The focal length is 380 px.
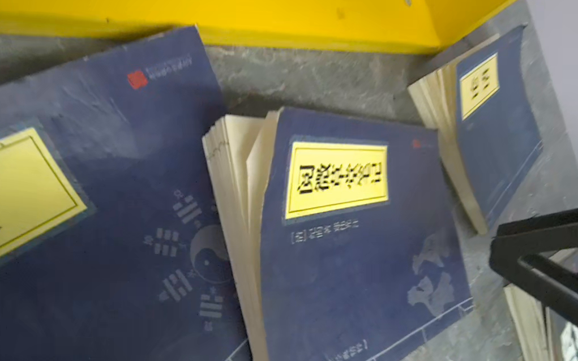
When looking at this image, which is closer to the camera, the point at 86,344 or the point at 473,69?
the point at 86,344

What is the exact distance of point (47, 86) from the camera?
142 millimetres

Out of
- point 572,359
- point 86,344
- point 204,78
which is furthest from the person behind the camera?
point 572,359

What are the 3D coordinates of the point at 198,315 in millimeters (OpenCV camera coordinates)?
(-37, 53, 157)

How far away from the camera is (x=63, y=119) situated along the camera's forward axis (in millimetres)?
144

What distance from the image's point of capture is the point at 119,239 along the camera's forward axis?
14.8 cm

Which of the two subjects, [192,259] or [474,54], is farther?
[474,54]

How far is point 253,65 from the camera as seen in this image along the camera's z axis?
227mm

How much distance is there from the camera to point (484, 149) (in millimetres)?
326

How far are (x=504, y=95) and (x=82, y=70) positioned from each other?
362 mm

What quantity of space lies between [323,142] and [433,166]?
13.0 centimetres

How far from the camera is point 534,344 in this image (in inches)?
11.57

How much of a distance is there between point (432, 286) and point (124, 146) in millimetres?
197

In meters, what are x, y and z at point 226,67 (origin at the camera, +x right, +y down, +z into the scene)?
(-0.032, -0.054, 0.215)

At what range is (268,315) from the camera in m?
0.154

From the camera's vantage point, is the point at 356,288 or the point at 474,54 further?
the point at 474,54

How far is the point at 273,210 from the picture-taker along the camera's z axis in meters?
0.156

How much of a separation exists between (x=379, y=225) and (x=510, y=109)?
24.2 centimetres

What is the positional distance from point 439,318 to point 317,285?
0.371 feet

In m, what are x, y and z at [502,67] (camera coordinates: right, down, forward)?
(0.203, -0.098, 0.366)

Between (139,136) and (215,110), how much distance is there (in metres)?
0.038

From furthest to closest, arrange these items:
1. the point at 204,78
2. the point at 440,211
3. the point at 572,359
the point at 572,359, the point at 440,211, the point at 204,78

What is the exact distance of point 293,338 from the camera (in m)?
0.163
